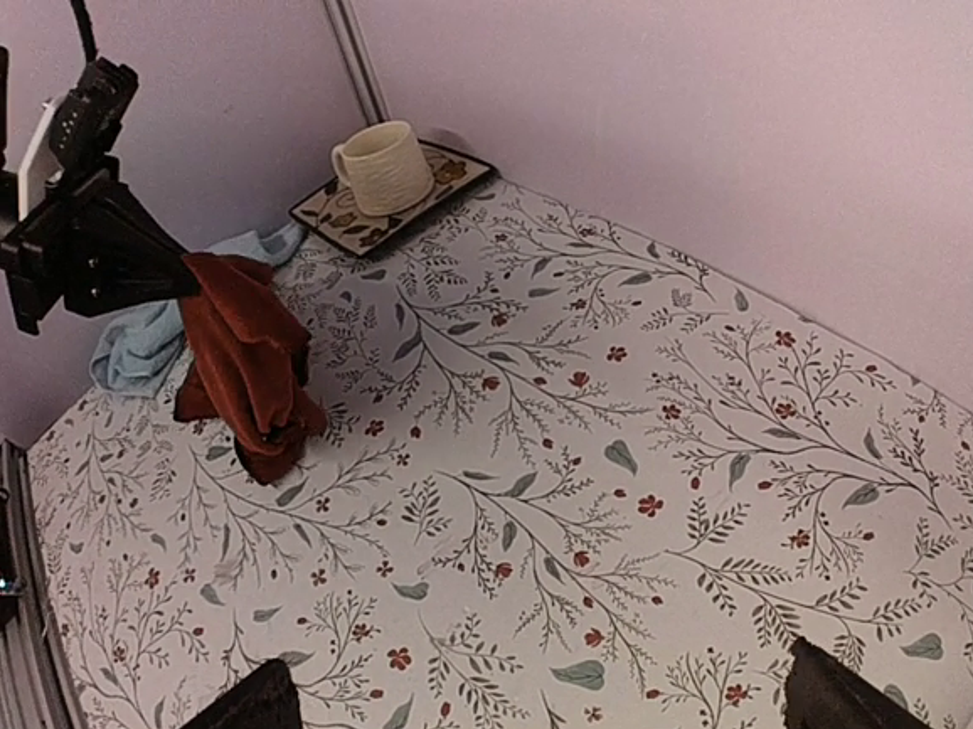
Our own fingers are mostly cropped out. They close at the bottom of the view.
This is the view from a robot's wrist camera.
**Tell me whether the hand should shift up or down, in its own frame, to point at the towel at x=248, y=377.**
down

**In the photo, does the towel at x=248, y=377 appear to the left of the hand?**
yes

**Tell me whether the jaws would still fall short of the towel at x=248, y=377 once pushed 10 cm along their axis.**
yes

